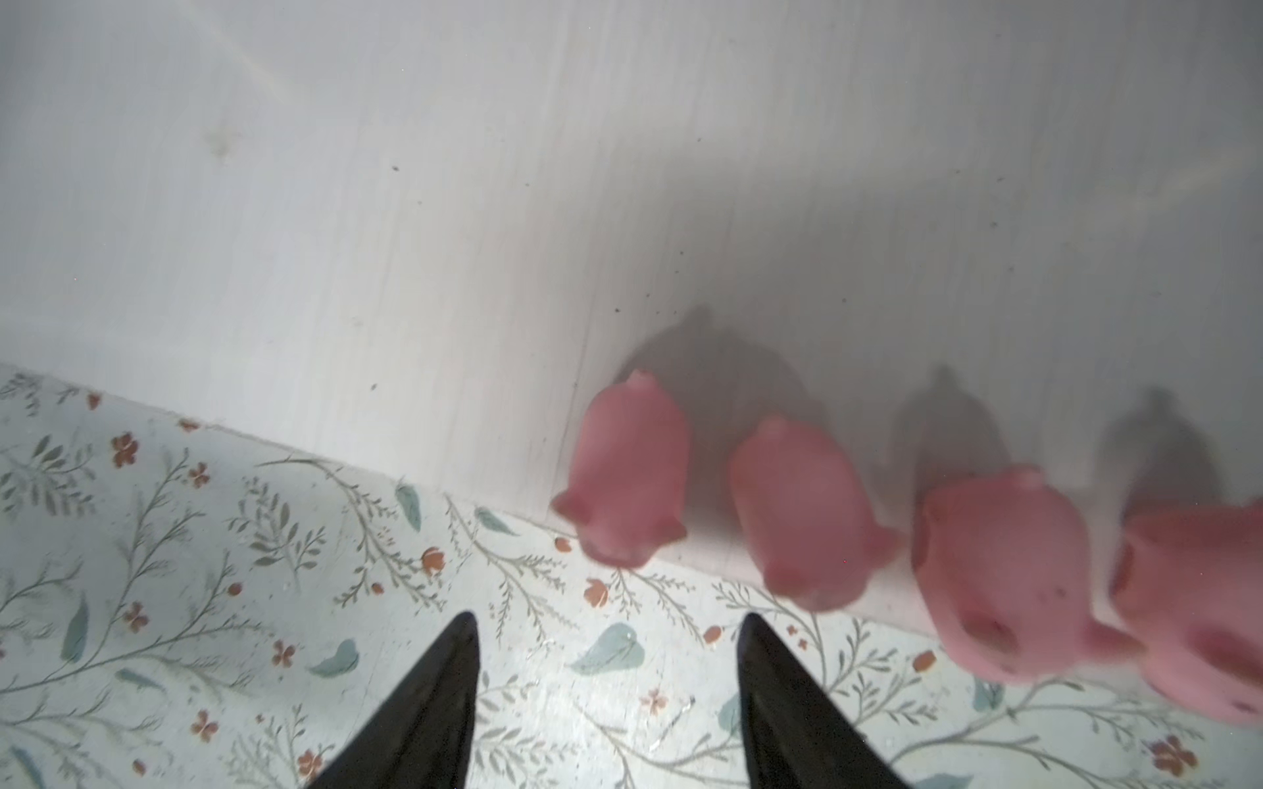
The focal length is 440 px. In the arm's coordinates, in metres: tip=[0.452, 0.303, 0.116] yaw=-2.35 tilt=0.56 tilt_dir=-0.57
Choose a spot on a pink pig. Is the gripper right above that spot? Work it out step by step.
Pink pig: at (620, 502)
Going straight down, the gripper lands at: (620, 575)
Offset right in the picture ≈ 0.002 m
Offset up in the picture ≈ 0.025 m
Picture right, in the arm's axes = (cos(yaw), sin(yaw)) = (cos(-2.35), sin(-2.35)) = (-0.703, -0.711)
Picture up, in the arm's axes = (-sin(yaw), cos(yaw)) = (0.711, -0.703)
Move = offset right × picture right + offset up × picture up = 0.002 × (-0.703, -0.711) + 0.025 × (0.711, -0.703) = (0.016, -0.019) m
Goal = tip + move = (0.452, 0.303) + (0.016, -0.019) = (0.468, 0.284) m
Distance to move = √(0.016² + (-0.019)²) = 0.025 m
Lined up (within 0.02 m)? 0.025 ≥ 0.02, so no
